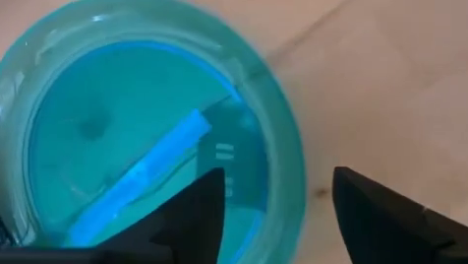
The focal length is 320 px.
### How should I move — left/right, up/down — so the gripper aims at the small translucent blue divided plate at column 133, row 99?
A: right by 6.1 centimeters / down by 2.0 centimeters
B: right by 6.1 centimeters / up by 2.0 centimeters
C: left by 6.1 centimeters / down by 2.0 centimeters
D: left by 6.1 centimeters / up by 2.0 centimeters
D

### Approach-axis distance from fingertips to the small translucent blue divided plate, please.
A: 4.0 centimeters
B: 2.4 centimeters
A

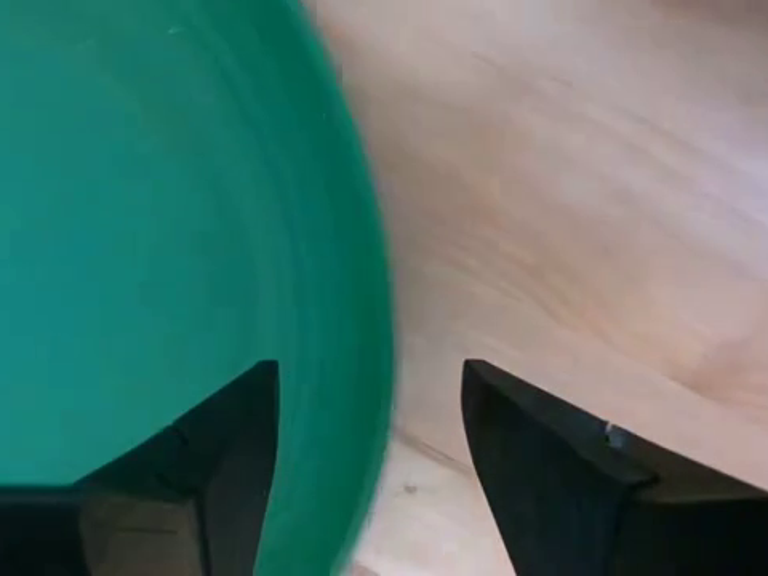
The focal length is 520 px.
### How should I move — left/right, up/down — so the gripper aims at the large dark green plate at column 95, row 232?
A: right by 7.3 centimeters / down by 2.0 centimeters
B: right by 7.3 centimeters / up by 2.0 centimeters
C: left by 7.3 centimeters / up by 2.0 centimeters
D: left by 7.3 centimeters / down by 2.0 centimeters
C

### Approach-axis distance from fingertips to the large dark green plate, please.
A: 1.6 centimeters
B: 2.7 centimeters
C: 4.5 centimeters
C

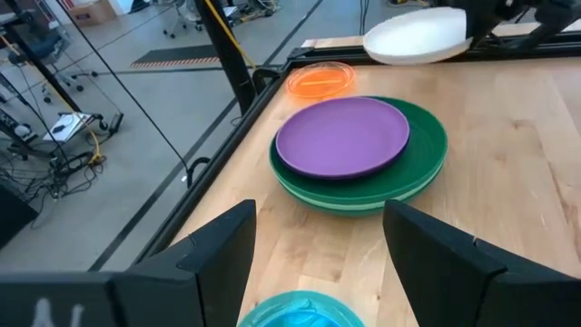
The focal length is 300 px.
### How should I move — left/right, up/down — so the gripper aims at the blue plate at column 300, row 308?
A: left by 0.3 centimeters / down by 19.3 centimeters
B: left by 0.3 centimeters / up by 19.3 centimeters
A

### Approach-axis distance from fingertips to the blue plate at column 300, row 308, please.
A: 14.5 centimeters
B: 37.5 centimeters
C: 23.3 centimeters
D: 9.1 centimeters
A

